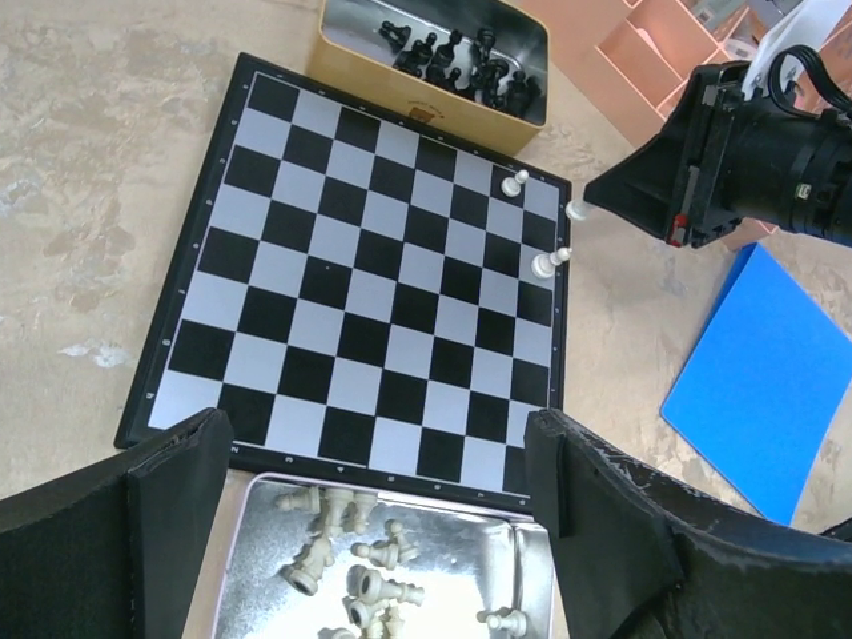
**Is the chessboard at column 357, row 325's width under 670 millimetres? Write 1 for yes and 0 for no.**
1

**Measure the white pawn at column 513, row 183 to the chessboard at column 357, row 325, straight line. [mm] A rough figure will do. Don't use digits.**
one hundred eighty-one millimetres

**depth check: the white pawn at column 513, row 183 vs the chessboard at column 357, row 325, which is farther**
the white pawn

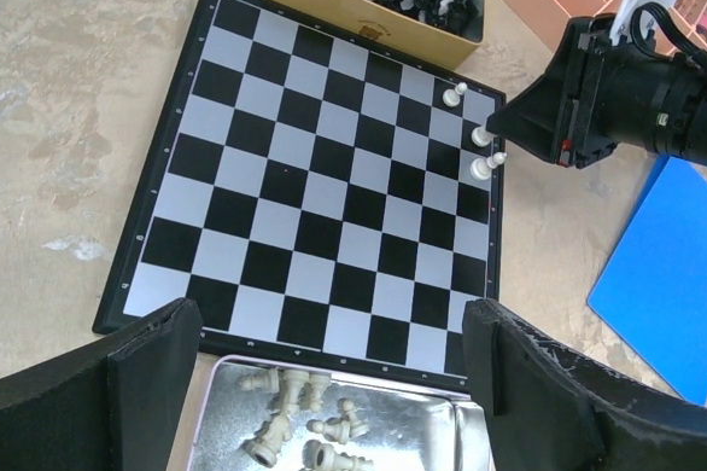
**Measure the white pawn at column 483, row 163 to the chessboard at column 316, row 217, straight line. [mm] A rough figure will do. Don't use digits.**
one hundred fifty-eight millimetres

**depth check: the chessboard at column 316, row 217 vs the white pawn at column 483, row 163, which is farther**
the white pawn

